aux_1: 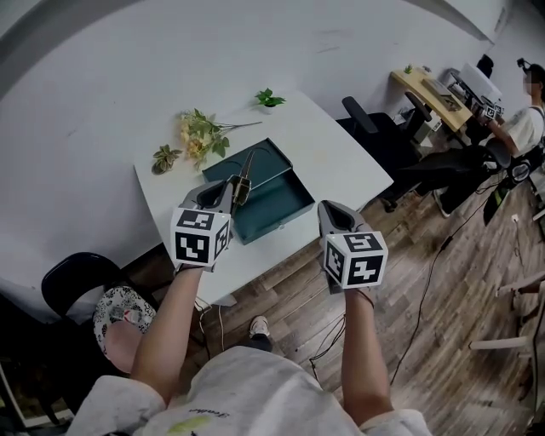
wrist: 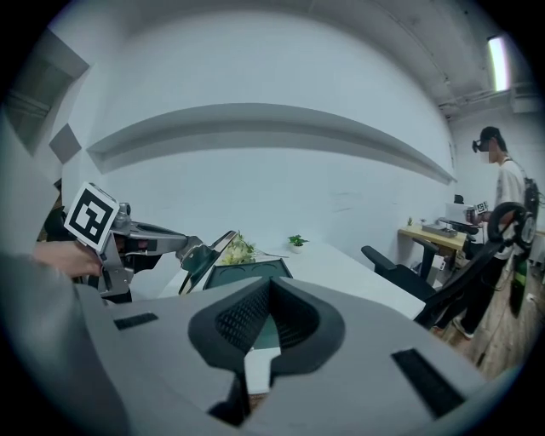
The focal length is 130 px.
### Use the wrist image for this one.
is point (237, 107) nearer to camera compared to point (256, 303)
no

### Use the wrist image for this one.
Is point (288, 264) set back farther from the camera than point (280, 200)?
no

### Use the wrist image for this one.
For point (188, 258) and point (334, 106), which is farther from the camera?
point (334, 106)

